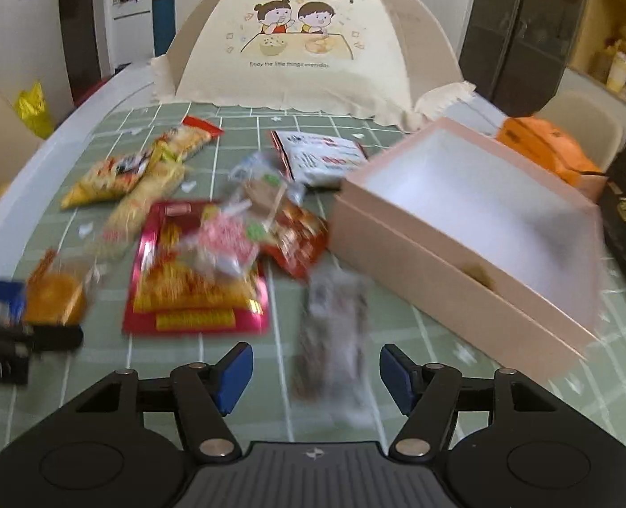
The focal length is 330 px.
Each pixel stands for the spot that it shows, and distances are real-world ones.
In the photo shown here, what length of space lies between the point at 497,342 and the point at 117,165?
354mm

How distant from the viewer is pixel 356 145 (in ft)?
1.147

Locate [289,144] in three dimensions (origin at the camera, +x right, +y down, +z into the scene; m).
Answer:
(-0.023, -0.105, 0.306)

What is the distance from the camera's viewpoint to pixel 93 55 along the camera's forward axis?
2.596 meters

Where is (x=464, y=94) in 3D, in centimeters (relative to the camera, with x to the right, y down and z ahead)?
(34.1, -36.6, 63.8)

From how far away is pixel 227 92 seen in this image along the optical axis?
447 mm

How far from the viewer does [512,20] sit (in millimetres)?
1150

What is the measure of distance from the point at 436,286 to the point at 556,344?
0.295 feet

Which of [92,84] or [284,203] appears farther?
[92,84]

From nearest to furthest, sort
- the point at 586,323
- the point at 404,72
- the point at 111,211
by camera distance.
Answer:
the point at 586,323
the point at 111,211
the point at 404,72

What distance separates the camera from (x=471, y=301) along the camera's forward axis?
0.191m

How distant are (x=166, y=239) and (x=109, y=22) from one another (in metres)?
4.132

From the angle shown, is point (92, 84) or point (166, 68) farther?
point (92, 84)

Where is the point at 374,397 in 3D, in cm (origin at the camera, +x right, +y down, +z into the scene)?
(3.6, 8.3, 17.9)

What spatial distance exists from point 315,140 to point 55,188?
302 millimetres

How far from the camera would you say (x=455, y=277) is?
0.191m

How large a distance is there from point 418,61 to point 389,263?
0.611 metres

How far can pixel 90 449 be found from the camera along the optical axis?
4.4 centimetres

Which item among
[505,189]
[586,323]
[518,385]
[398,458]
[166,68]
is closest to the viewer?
[398,458]

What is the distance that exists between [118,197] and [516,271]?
37.0 cm

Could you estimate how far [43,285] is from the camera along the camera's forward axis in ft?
0.586

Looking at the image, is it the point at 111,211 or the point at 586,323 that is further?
the point at 111,211

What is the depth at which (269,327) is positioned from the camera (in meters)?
0.207
